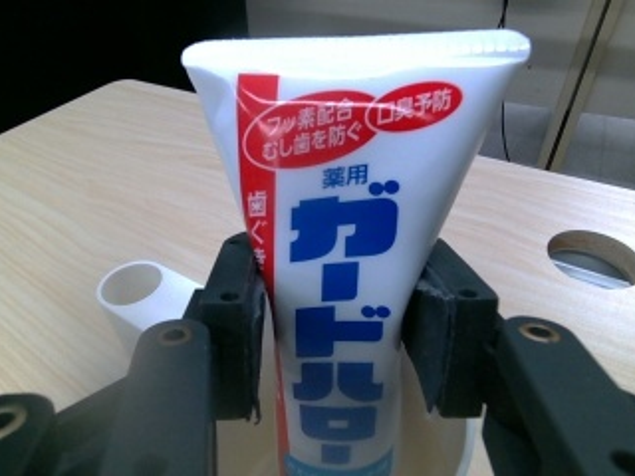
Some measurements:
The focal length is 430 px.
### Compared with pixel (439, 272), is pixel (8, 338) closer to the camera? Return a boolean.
False

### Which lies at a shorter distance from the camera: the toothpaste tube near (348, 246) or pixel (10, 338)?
toothpaste tube near (348, 246)

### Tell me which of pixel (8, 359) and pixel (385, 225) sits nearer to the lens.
pixel (385, 225)

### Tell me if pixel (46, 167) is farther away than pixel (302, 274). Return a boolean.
True

